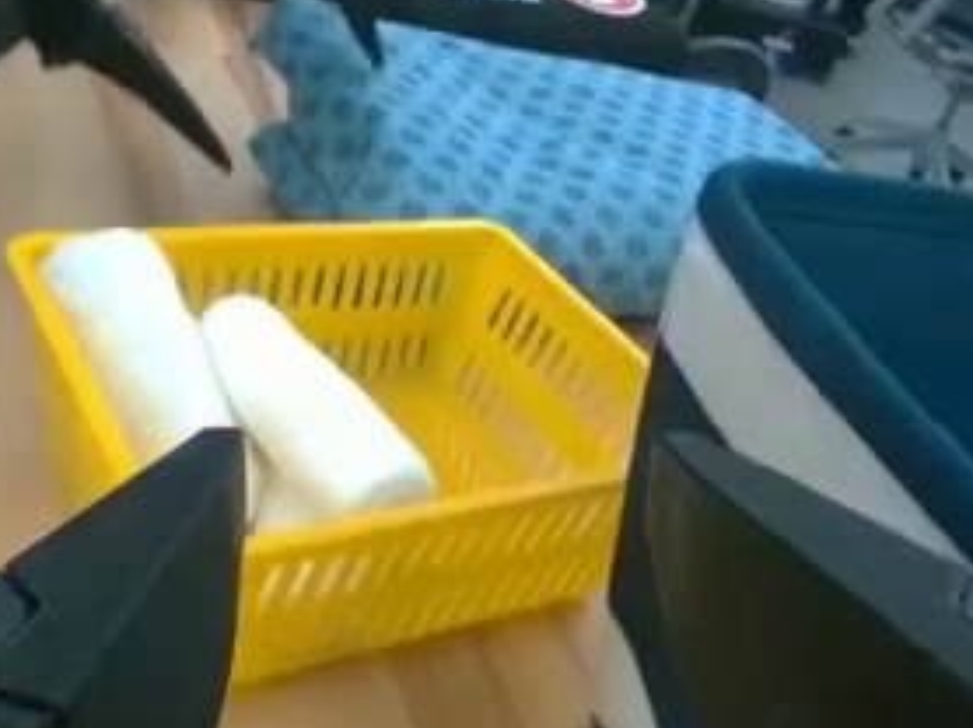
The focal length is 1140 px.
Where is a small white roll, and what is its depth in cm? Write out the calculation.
Position in the image: (110, 281)
Opposite edges: (93, 362), (190, 312)
Span in the image = √((190 − 93)² + (362 − 312)²) = 109 px
True span ≈ 2.5 cm
Distance = focal length × true span ÷ span in the image = 1140 × 2.5 ÷ 109 = 26.1 cm
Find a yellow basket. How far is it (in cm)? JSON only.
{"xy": [428, 302], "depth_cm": 34.6}
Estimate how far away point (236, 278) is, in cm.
30.9
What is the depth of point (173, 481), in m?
0.092
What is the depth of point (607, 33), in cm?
60.6
